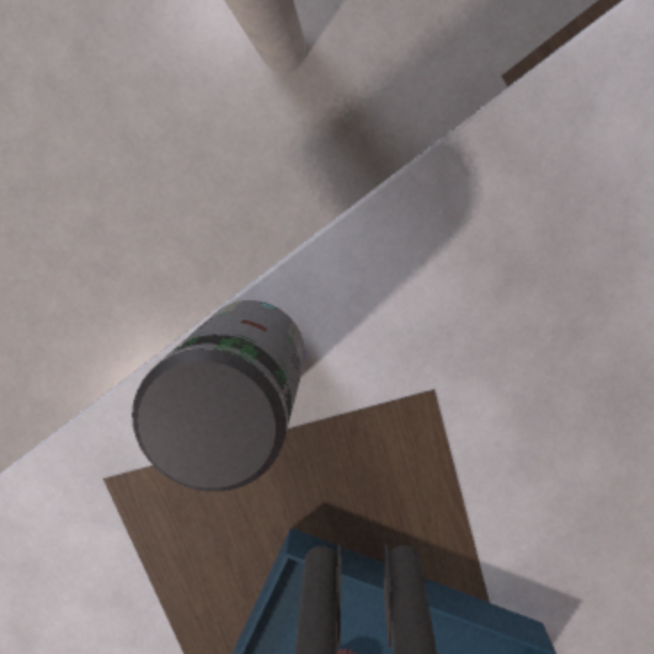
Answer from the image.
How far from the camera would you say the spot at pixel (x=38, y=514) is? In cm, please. Roughly 39.2 centimetres
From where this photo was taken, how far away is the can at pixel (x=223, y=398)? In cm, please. Roughly 23.8 centimetres
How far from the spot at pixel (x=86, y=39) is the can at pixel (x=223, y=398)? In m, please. Roughly 1.152 metres
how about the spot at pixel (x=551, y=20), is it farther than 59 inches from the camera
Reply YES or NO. NO
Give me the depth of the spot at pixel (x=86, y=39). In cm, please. Roughly 114.9 centimetres
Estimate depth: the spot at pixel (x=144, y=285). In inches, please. Roughly 49.2 inches
